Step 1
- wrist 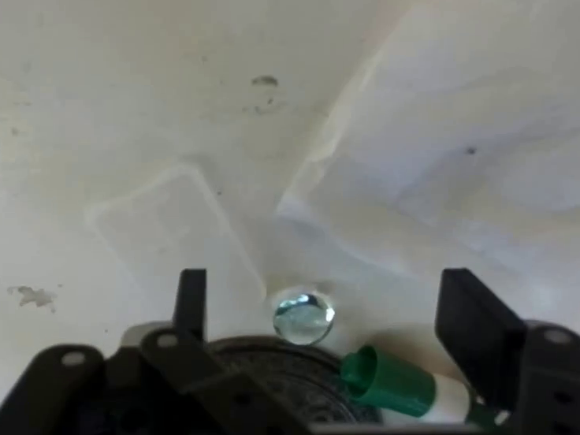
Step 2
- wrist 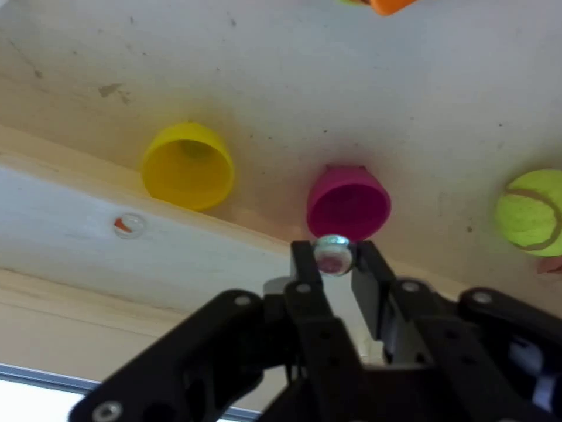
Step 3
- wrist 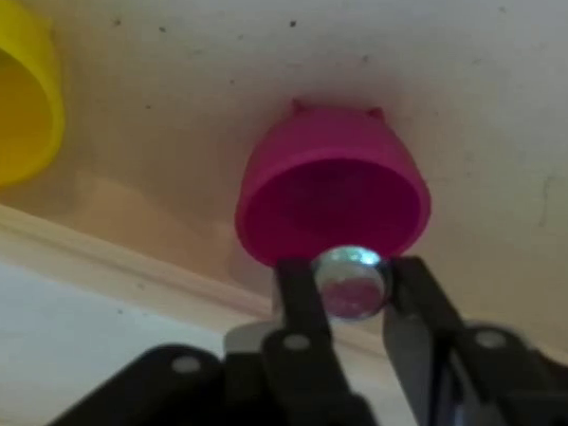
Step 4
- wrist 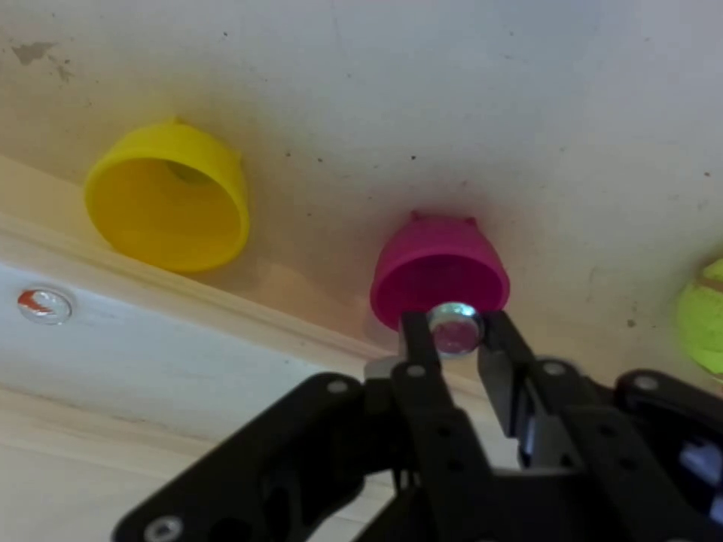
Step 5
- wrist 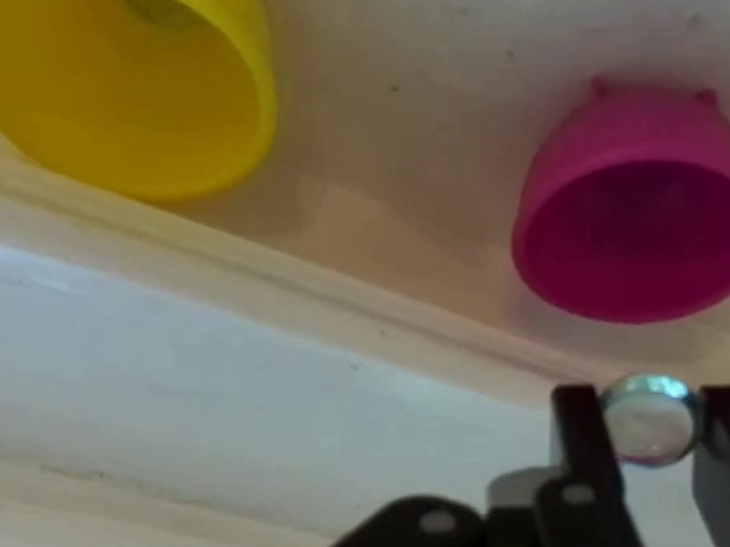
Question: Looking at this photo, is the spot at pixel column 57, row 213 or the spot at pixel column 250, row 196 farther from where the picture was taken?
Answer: The spot at pixel column 250, row 196.

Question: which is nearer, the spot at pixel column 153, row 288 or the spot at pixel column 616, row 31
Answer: The spot at pixel column 153, row 288.

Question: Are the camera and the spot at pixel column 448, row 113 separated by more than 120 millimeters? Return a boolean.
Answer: True

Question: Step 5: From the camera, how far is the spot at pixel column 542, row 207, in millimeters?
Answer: About 202 millimeters.

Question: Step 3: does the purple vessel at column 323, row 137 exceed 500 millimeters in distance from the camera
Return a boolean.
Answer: False

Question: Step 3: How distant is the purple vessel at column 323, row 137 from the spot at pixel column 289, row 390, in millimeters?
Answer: About 121 millimeters.

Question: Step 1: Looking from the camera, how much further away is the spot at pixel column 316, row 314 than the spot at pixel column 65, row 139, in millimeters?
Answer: About 29 millimeters.

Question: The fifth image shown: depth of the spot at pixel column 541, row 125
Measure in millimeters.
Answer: About 238 millimeters.

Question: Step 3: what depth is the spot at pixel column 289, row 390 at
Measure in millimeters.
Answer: About 111 millimeters.

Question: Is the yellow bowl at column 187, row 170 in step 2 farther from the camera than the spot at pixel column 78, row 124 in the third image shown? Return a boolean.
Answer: True

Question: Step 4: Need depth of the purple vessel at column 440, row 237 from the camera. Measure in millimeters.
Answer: About 219 millimeters.

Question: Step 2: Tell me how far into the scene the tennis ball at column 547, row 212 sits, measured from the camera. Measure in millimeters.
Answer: About 296 millimeters.

